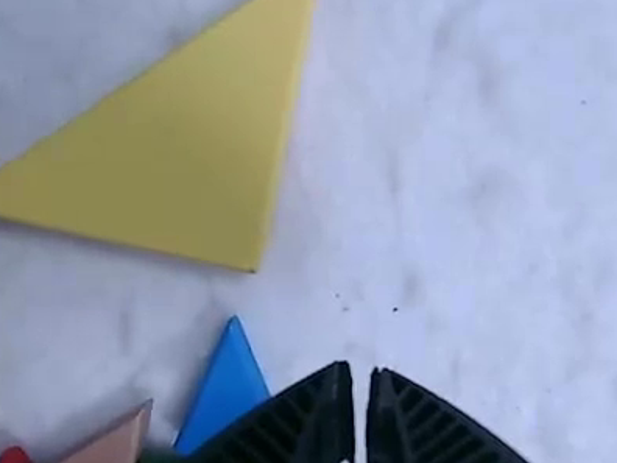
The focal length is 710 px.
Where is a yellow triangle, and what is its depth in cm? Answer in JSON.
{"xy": [172, 161], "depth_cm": 15.5}
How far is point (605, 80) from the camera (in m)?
0.158
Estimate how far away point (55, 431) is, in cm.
17.3
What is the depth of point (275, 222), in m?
0.164
